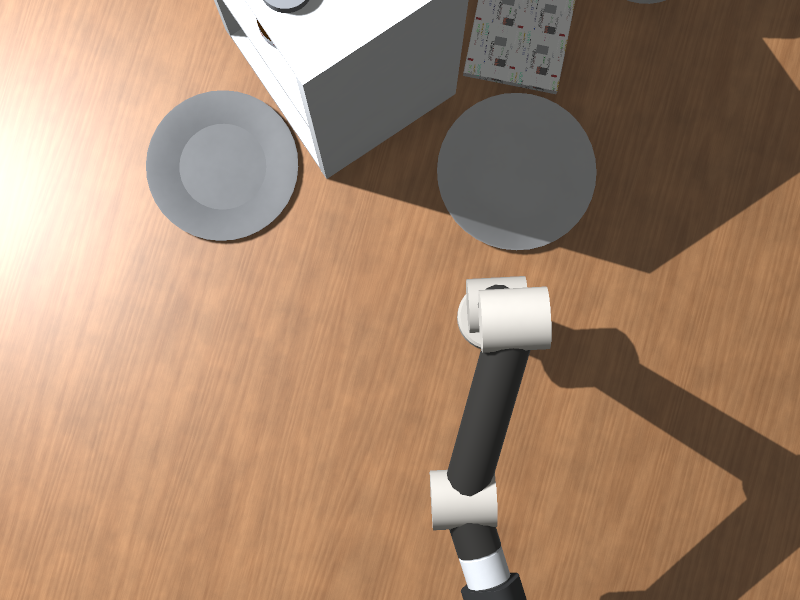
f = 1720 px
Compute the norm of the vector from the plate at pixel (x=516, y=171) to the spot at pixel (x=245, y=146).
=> roughly 0.40 metres
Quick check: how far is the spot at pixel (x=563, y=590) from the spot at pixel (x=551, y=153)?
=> roughly 0.64 metres
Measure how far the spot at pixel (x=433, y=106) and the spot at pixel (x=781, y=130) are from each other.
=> roughly 0.52 metres
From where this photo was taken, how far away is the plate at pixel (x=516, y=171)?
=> roughly 2.54 metres
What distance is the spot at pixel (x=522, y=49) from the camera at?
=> roughly 2.54 metres
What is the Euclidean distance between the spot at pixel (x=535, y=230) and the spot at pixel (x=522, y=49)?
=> roughly 0.27 metres
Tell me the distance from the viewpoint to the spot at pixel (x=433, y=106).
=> roughly 2.54 metres
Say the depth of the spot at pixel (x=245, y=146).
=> roughly 2.54 metres
